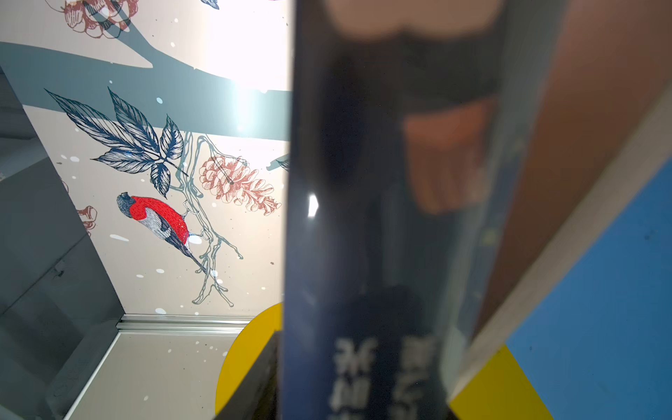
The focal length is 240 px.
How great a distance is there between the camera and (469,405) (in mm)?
281

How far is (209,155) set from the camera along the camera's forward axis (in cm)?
45.7

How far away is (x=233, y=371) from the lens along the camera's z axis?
0.896ft

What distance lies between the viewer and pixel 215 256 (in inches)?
23.31

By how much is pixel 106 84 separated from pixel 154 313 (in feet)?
1.901

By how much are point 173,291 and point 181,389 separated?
22.5cm

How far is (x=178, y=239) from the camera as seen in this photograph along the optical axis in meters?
0.558

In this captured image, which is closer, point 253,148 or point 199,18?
point 199,18

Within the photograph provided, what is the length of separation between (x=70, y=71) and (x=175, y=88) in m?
0.155

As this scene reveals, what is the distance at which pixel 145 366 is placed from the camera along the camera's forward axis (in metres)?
0.611

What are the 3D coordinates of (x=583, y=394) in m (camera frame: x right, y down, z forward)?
(0.272, 0.194, 0.258)

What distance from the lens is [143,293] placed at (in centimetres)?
63.6

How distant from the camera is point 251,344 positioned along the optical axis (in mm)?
299

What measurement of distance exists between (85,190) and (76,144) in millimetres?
97

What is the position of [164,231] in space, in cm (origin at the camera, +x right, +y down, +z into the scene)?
(-39.3, 5.4, 54.2)

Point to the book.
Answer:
(363, 217)

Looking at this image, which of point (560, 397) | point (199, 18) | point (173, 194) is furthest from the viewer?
point (173, 194)
